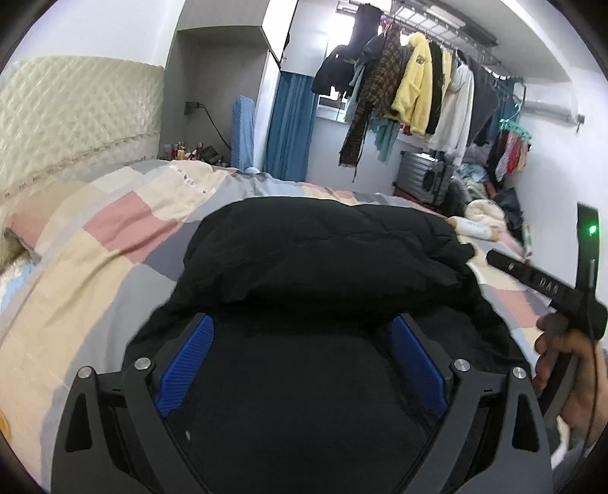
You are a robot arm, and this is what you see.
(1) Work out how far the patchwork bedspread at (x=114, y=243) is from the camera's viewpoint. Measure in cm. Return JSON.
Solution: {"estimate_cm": 34.0}
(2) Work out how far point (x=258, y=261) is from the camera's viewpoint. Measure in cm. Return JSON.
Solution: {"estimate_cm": 23.8}
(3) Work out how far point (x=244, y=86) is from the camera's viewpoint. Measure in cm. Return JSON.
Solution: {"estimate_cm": 111.8}
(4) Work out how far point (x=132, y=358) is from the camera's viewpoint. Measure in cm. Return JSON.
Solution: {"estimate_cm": 17.4}
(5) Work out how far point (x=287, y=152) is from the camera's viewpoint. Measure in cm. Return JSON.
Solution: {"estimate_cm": 202.1}
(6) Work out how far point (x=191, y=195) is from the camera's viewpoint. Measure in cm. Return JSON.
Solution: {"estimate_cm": 60.8}
